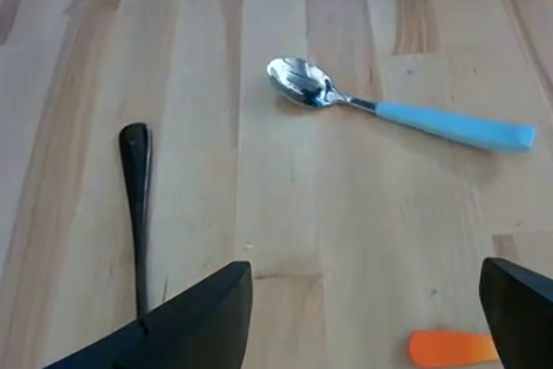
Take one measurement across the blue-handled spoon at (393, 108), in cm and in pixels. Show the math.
Physical size ≈ 15.0 cm
Edge pixels: (268, 72), (530, 149)
Apparent size = √((530 - 268)² + (149 - 72)²) = 273 px
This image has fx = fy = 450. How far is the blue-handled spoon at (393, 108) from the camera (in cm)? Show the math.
Distance = focal length × physical size / apparent size = 450 × 15.0 / 273 = 24.7 cm
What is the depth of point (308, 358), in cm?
20.3
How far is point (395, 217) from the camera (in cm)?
23.4
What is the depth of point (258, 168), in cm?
25.1
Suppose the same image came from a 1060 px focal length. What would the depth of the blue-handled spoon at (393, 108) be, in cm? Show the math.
Distance = focal length × physical size / apparent size = 1060 × 15.0 / 273 = 58.2 cm
